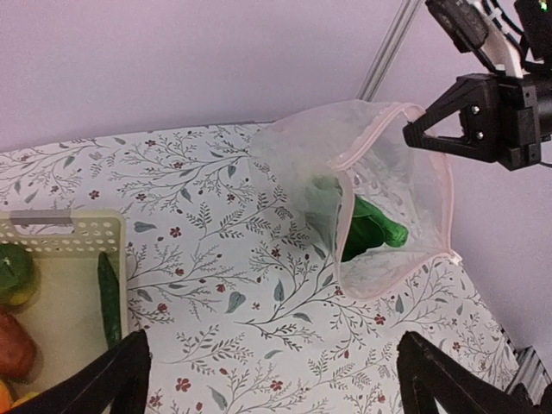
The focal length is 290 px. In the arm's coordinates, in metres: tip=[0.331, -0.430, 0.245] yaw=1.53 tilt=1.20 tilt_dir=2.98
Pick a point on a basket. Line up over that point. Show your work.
Basket: pixel (65, 241)
Where the gripper would land: (206, 395)
Offset right in the picture ≈ -0.193 m
Offset up in the picture ≈ 0.132 m
Picture right, in the arm's axes = (cos(yaw), sin(yaw)) = (cos(1.53), sin(1.53)) = (0.041, 0.999)
Picture up, in the arm's axes = (-sin(yaw), cos(yaw)) = (-0.999, 0.041)
Move = offset right × picture right + offset up × picture up = -0.193 × (0.041, 0.999) + 0.132 × (-0.999, 0.041) = (-0.140, -0.187) m
New position = tip + move = (0.331, -0.430) + (-0.140, -0.187) = (0.191, -0.617) m
Distance to move = √((-0.140)² + (-0.187)²) = 0.234 m
Lined up before moving (within 0.02 m)? 0.234 ≥ 0.02, so no
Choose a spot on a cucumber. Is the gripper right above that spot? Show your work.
Cucumber: pixel (108, 280)
Where the gripper would land: (206, 395)
Offset right in the picture ≈ -0.128 m
Offset up in the picture ≈ 0.103 m
Picture right, in the arm's axes = (cos(yaw), sin(yaw)) = (cos(1.53), sin(1.53)) = (0.041, 0.999)
Picture up, in the arm's axes = (-sin(yaw), cos(yaw)) = (-0.999, 0.041)
Move = offset right × picture right + offset up × picture up = -0.128 × (0.041, 0.999) + 0.103 × (-0.999, 0.041) = (-0.108, -0.124) m
New position = tip + move = (0.331, -0.430) + (-0.108, -0.124) = (0.223, -0.554) m
Distance to move = √((-0.108)² + (-0.124)²) = 0.164 m
Lined up (within 0.02 m)? 0.164 ≥ 0.02, so no
